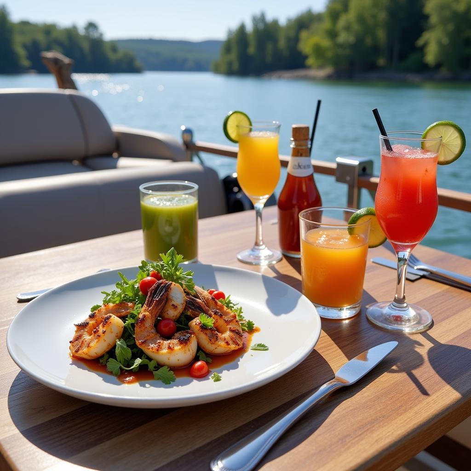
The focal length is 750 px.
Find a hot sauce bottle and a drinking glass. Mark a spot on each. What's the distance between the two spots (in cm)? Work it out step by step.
Hot sauce bottle: at (296, 192), depth ≈ 89.5 cm
Drinking glass: at (404, 217), depth ≈ 71.0 cm
Offset in the image plane ≈ 9.3 cm
Depth offset = 89.5 - 71.0 = 18.5 cm
Total distance = √(offset in the image plane² + depth offset²) = √(9.3² + 18.5²) = 20.7 cm
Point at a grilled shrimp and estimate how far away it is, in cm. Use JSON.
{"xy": [155, 341], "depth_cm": 62.1}
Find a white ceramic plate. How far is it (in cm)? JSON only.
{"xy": [237, 376], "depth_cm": 60.7}
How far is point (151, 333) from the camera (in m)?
0.62
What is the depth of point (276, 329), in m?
0.68
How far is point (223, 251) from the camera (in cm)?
92.5
